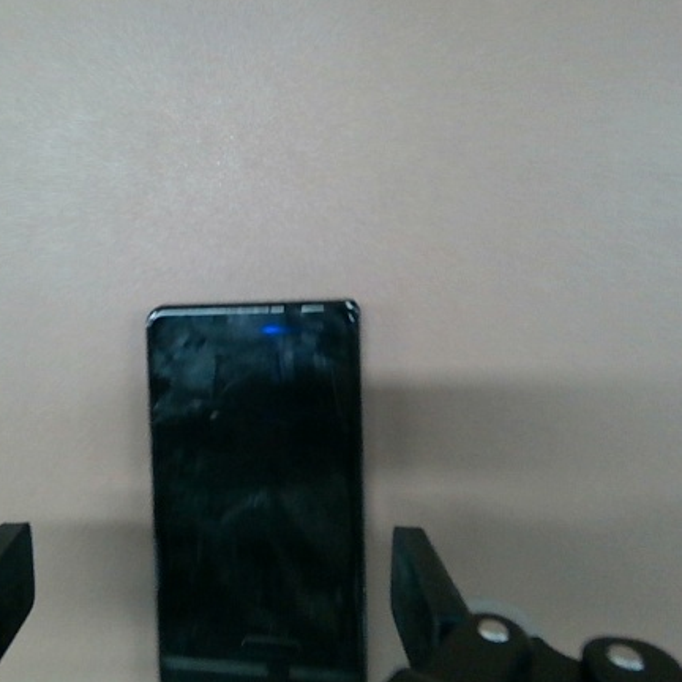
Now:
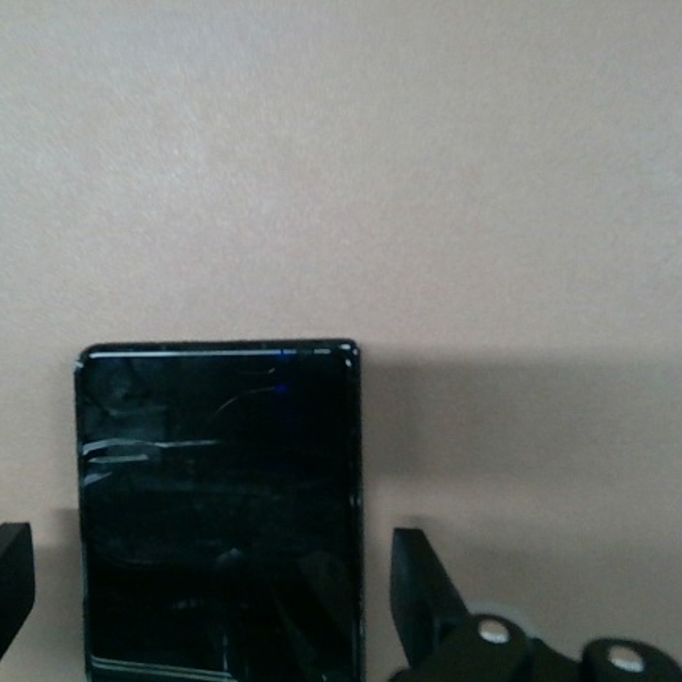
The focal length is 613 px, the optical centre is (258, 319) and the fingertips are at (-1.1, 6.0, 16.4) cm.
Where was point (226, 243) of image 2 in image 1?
[255, 230]
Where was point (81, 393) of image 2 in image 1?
[150, 344]
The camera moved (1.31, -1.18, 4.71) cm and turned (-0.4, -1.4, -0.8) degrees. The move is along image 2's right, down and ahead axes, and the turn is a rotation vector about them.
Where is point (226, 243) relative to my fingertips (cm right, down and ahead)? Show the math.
Same point in image 1: (255, 230)
Lens distortion: small
Corrected for the turn = (255, 230) rotated by (0.4, 1.4, 0.8) degrees = (271, 226)
Shift in x = 271 - 226 = 45 px
Pixels from centre = 271 - 258 = 13 px
Depth = (focal length · move right - pixels from centre · move ahead) / shift = (613 · 1.31 - 13 · 4.71) / 45 = (803.03 - 61.23) / 45 = 741.8 / 45 = 16.5 cm
Right of the camera = (x - centre x) · depth / focal length = (226 - 258) · 16.5 / 613 = -0.9 cm
Down from the camera = (y - centre y) · depth / focal length = (243 - 319) · 16.5 / 613 = -2.0 cm
From the fingertips = (right, down, depth) - fingertips = (-0.9, -2.0, 16.5) - (-1.1, 6.0, 16.4) = (0.2, -8.0, 0.1) cm
If I closed now, would that point be between the fingertips? no
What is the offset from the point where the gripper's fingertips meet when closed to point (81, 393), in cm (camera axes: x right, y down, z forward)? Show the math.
Same point in image 1: (150, 344)
Lens distortion: small
Corrected for the turn = (150, 344) rotated by (0.4, 1.4, 0.8) degrees = (165, 338)
Shift in x = 165 - 81 = 84 px
Pixels from centre = 165 - 258 = -93 px
Depth = (focal length · move right - pixels from centre · move ahead) / shift = (613 · 1.31 - (-93) · 4.71) / 84 = (803.03 - (-438.03)) / 84 = 1241.06 / 84 = 14.8 cm
Right of the camera = (x - centre x) · depth / focal length = (81 - 258) · 14.8 / 613 = -4.3 cm
Down from the camera = (y - centre y) · depth / focal length = (393 - 319) · 14.8 / 613 = 1.8 cm
From the fingertips = (right, down, depth) - fingertips = (-4.3, 1.8, 14.8) - (-1.1, 6.0, 16.4) = (-3.2, -4.2, -1.6) cm
If I closed now, would that point be between the fingertips? no
